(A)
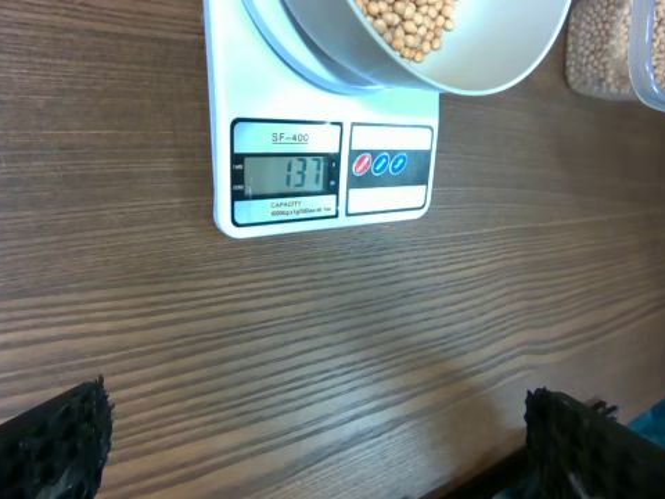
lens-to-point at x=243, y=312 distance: 26.1 centimeters
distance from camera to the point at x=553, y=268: 43.7 centimeters
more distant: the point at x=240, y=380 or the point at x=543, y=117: the point at x=543, y=117
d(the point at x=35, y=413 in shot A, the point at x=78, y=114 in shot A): 17.0 centimeters
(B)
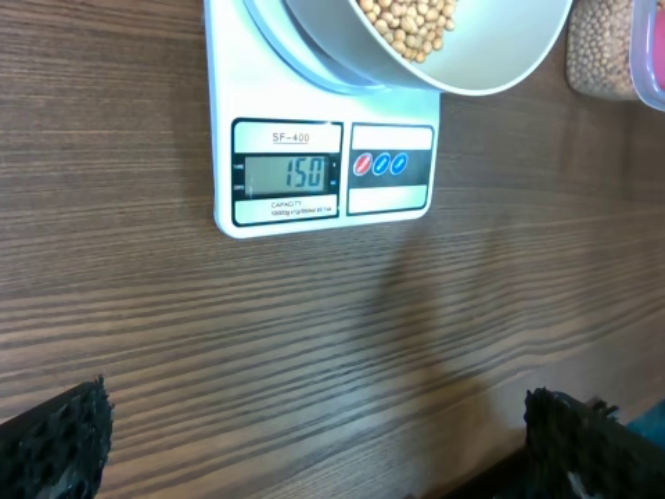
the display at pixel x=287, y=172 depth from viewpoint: 24.4 centimeters
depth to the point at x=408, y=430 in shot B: 35.2 centimeters
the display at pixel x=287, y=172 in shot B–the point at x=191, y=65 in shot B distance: 7.2 centimeters
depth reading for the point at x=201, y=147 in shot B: 23.5 centimeters
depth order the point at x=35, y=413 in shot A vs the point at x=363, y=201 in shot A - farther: the point at x=363, y=201 in shot A
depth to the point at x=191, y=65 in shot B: 22.7 centimeters
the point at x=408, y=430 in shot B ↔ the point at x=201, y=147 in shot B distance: 26.1 centimeters
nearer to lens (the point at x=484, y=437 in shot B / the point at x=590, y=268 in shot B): the point at x=484, y=437 in shot B
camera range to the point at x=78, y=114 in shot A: 20.3 centimeters
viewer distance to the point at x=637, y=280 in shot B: 54.5 centimeters
